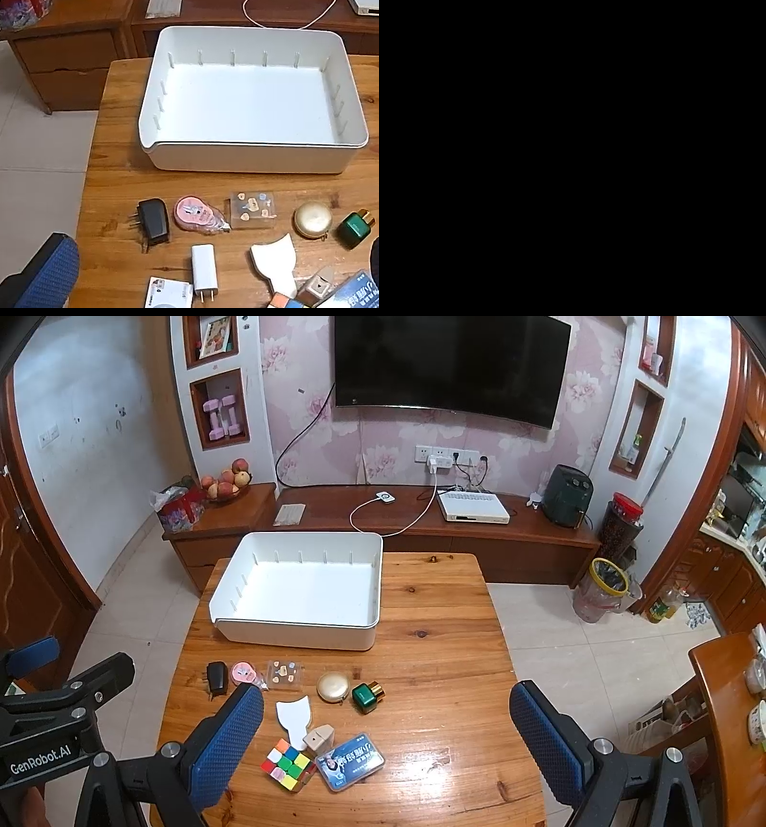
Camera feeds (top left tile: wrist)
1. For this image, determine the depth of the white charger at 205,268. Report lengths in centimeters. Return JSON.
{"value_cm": 39.1}
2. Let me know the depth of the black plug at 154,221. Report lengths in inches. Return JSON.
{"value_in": 17.7}
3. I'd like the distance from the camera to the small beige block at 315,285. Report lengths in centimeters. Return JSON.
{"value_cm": 35.3}
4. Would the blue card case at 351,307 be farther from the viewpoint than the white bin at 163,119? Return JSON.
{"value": false}
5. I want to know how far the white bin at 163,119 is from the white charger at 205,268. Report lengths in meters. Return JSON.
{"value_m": 0.260}
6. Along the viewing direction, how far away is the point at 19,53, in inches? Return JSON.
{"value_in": 45.5}
